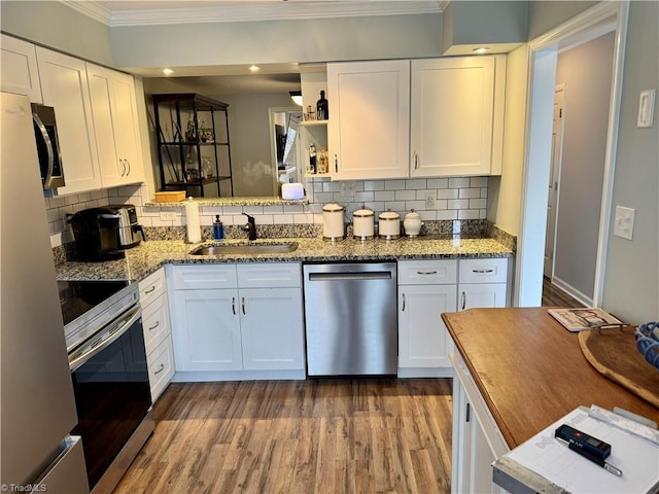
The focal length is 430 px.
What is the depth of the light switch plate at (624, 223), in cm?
164.0
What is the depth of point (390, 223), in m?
3.199
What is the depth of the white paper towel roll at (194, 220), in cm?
327.3
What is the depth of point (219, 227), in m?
3.350
